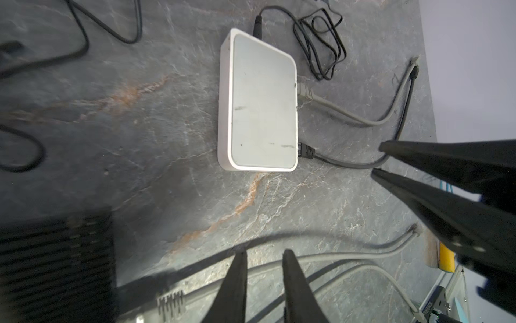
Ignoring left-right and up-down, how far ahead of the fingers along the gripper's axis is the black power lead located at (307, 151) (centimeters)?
11.0
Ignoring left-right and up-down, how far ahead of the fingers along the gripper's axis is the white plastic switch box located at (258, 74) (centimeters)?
10.3
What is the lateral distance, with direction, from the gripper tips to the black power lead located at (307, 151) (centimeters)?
5.0 to the right
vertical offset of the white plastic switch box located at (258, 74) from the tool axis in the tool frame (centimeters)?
7.8 up
